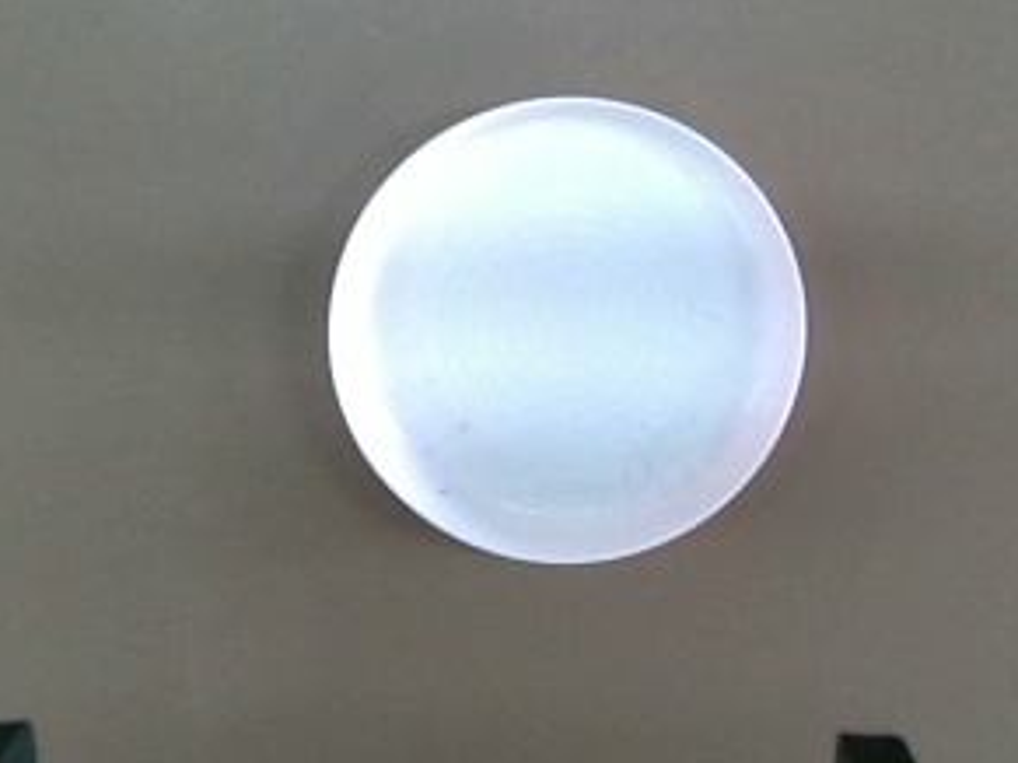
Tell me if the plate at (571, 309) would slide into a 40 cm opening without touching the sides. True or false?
True.
